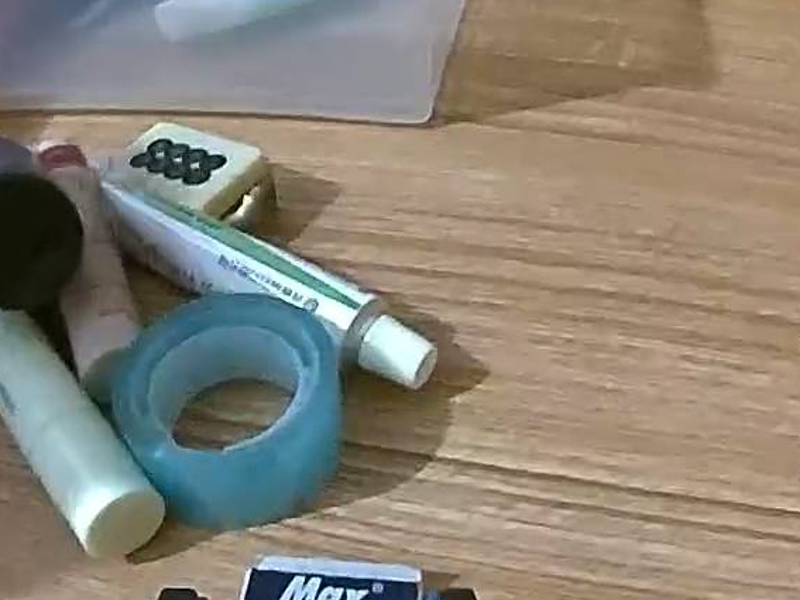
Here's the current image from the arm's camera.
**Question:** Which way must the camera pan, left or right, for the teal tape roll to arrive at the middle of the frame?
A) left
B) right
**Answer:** A)

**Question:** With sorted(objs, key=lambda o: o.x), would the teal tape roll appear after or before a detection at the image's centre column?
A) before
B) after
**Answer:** A)

